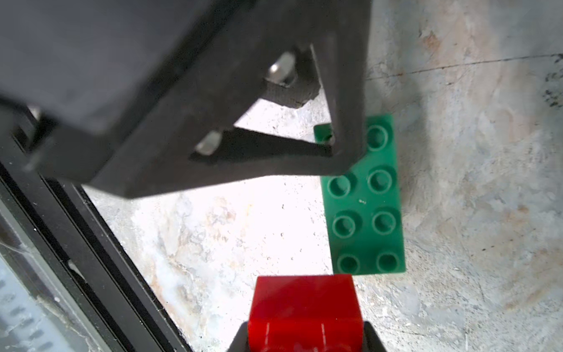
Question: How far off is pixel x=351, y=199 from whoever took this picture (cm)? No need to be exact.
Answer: 12

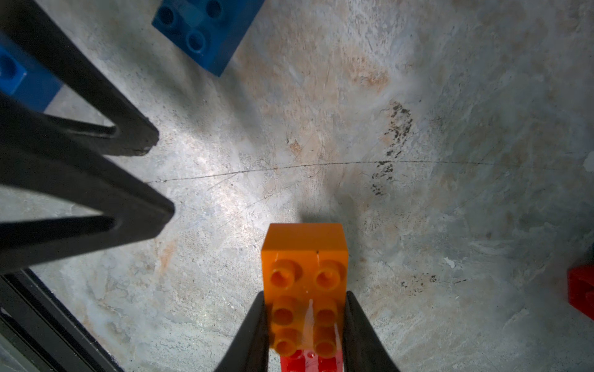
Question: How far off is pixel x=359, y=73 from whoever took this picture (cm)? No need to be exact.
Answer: 13

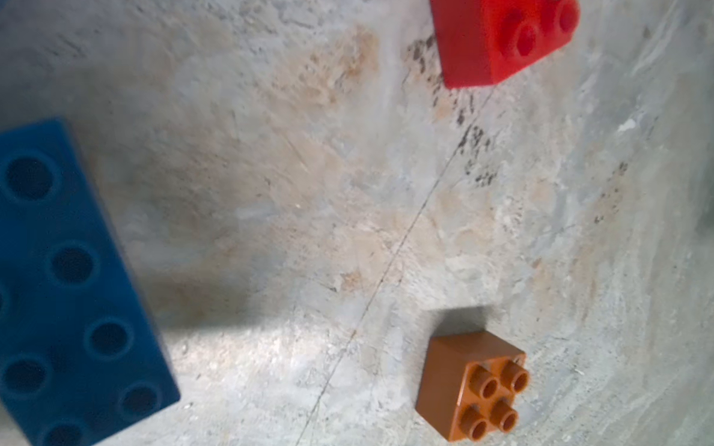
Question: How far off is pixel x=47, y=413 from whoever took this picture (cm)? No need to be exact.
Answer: 7

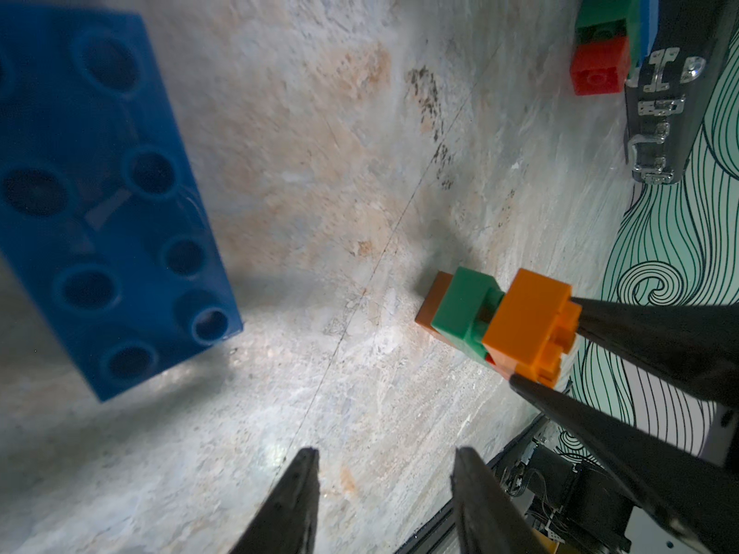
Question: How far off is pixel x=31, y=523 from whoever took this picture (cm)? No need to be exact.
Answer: 8

